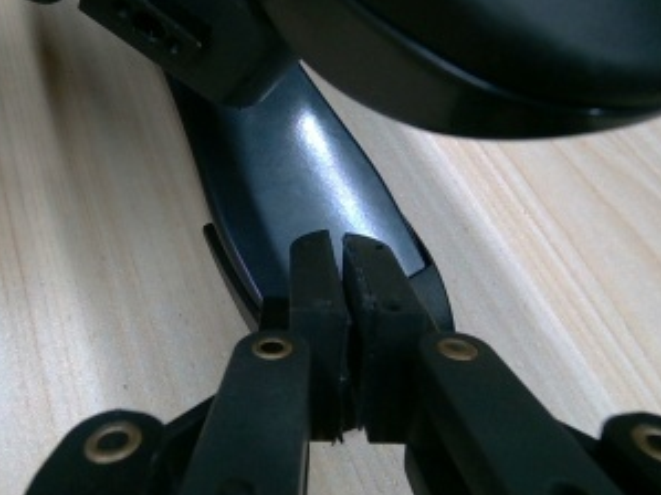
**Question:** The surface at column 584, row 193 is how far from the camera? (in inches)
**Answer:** 6.4

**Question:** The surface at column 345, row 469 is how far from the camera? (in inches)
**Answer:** 4.5

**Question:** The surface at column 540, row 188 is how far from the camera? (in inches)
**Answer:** 6.3

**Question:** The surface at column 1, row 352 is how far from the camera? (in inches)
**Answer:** 4.4

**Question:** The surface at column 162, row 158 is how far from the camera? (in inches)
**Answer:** 5.6

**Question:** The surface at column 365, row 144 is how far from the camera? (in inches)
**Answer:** 6.2

